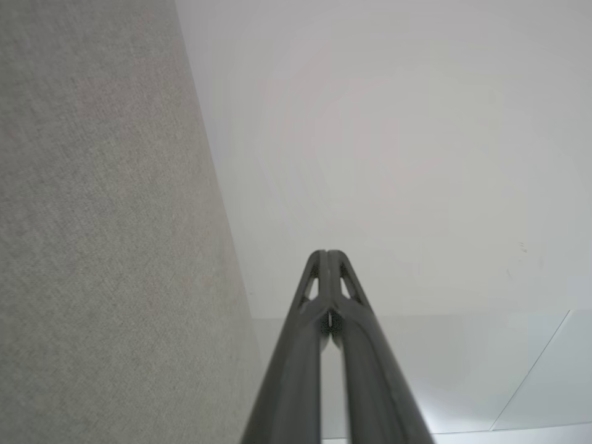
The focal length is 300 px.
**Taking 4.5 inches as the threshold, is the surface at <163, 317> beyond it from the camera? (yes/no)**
Yes

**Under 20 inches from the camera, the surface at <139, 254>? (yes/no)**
Yes

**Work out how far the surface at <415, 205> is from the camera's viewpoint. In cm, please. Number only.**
60

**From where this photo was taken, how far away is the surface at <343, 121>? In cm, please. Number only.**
54

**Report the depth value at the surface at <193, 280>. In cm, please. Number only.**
33

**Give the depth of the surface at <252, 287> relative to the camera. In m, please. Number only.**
0.82

